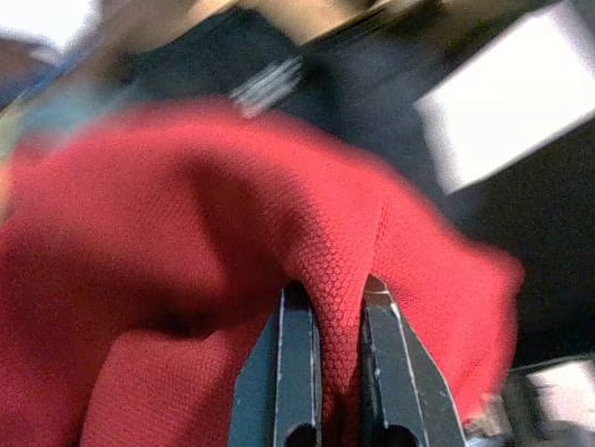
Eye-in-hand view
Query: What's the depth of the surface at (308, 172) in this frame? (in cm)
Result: ~9.1cm.
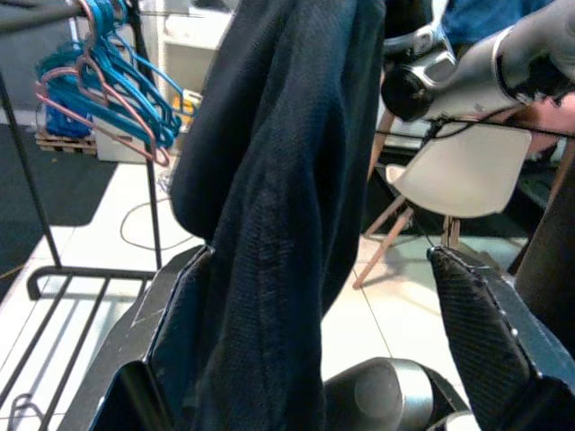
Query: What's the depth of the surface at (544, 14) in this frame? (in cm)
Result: ~27.8cm.
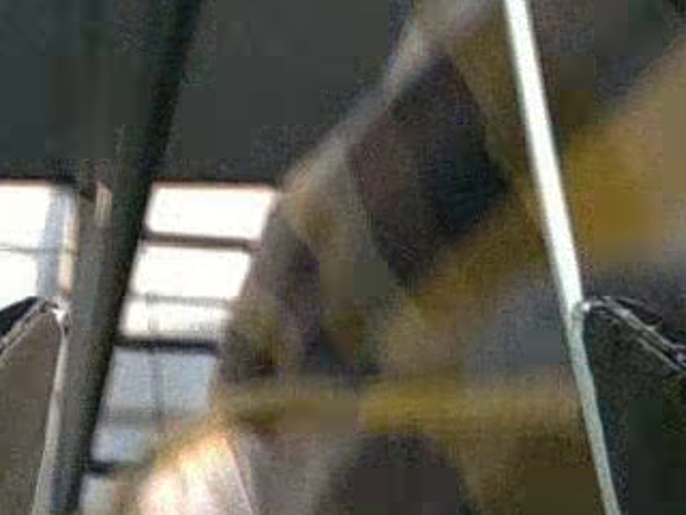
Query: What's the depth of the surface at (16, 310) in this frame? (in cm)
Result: ~10.4cm.
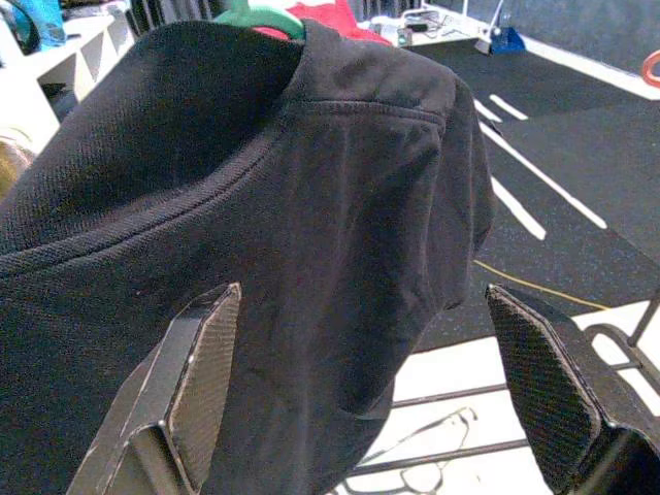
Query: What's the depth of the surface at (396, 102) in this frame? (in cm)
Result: ~19.2cm.
